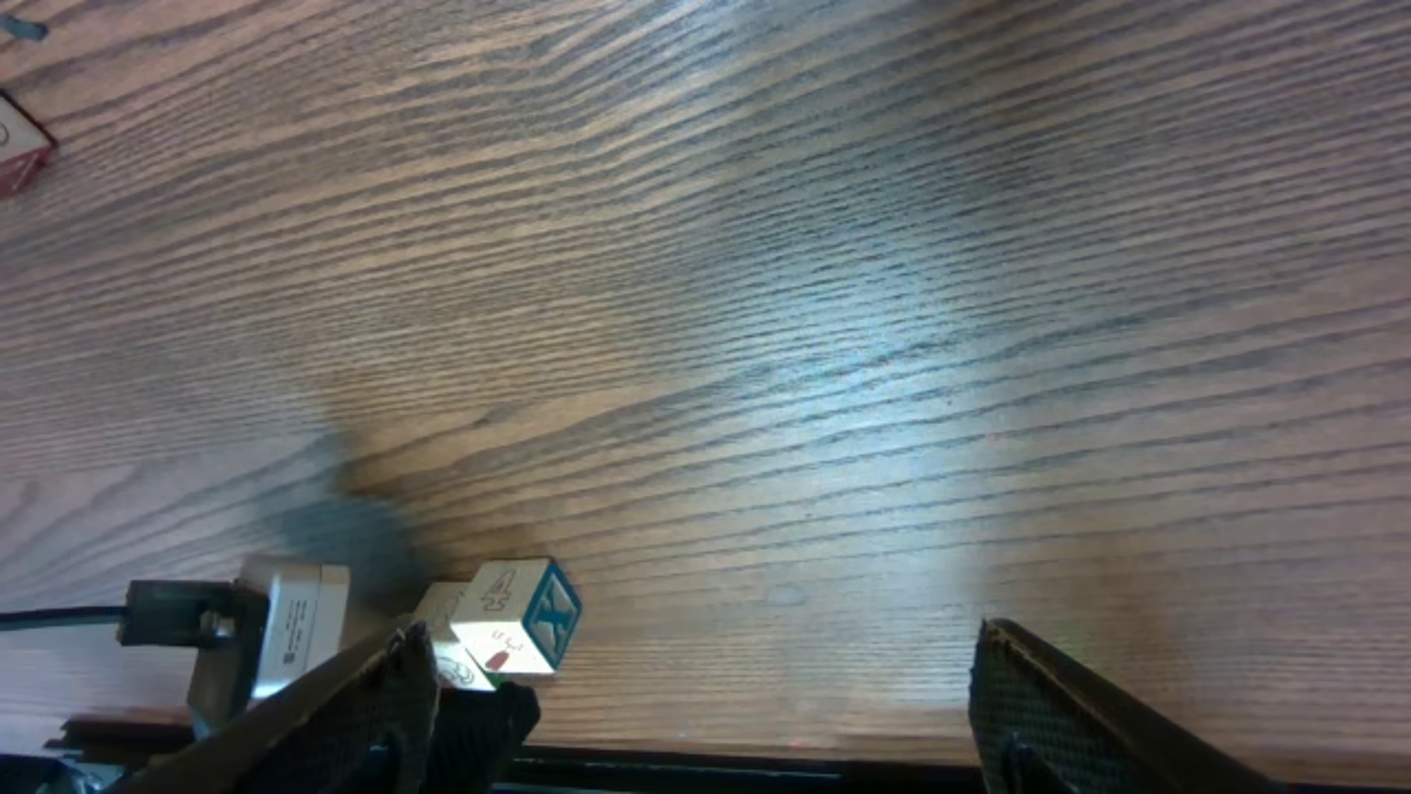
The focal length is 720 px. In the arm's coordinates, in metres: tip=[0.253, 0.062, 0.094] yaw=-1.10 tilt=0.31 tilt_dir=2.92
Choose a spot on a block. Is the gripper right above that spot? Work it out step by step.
Block: at (516, 616)
Going straight down, the gripper lands at: (785, 281)
Gap right in the image ~ -0.080 m
Gap up in the image ~ -0.123 m
Image right, in the arm's axes = (cos(yaw), sin(yaw)) = (cos(-1.10), sin(-1.10)) = (0.454, -0.891)
Image up, in the arm's axes = (-sin(yaw), cos(yaw)) = (0.891, 0.454)
Move = gap right * image right + gap up * image up = -0.080 * (0.454, -0.891) + (-0.123) * (0.891, 0.454) = (-0.146, 0.015) m
New position = tip + move = (0.253, 0.062) + (-0.146, 0.015) = (0.107, 0.077) m
Distance to move = sqrt((-0.146)**2 + 0.015**2) = 0.147 m
Lined up (within 0.02 m)? 0.147 >= 0.02, so no
